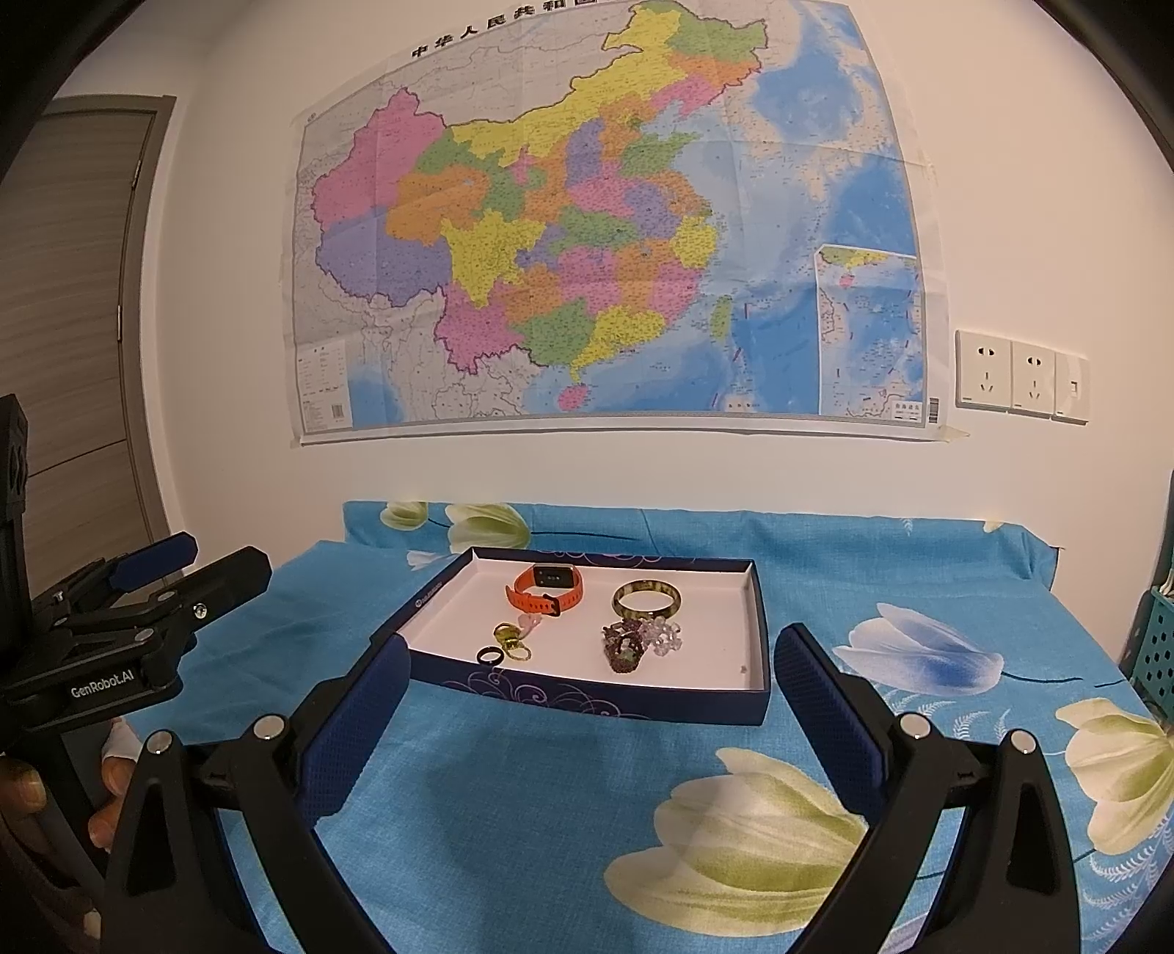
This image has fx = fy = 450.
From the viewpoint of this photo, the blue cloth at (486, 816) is 202 mm away.
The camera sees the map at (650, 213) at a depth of 410 mm.
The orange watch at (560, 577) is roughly 74 mm across.
